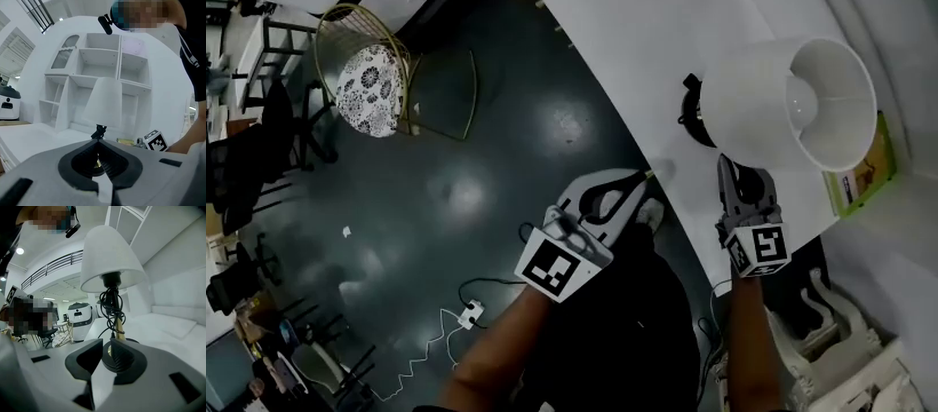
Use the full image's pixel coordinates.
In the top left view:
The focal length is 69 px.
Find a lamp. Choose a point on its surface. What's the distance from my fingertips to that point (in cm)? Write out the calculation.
Where the fingertips would meet: pixel (102, 137), depth ≈ 11.0 cm
Lamp: pixel (104, 104), depth ≈ 21.4 cm
Ahead = object depth - fingertip depth = 21.4 - 11.0 = 10.4 cm
Right of the fingertips ≈ 1.3 cm
Down from the fingertips ≈ -5.7 cm
Distance = sqrt(ahead^2 + right^2 + down^2) = sqrt(10.4^2 + 1.3^2 + (-5.7)^2) = 11.9 cm
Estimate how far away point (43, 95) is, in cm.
58.7
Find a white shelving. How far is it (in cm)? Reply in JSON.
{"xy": [97, 57], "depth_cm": 65.2}
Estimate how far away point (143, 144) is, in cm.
19.0
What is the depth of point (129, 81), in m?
0.475
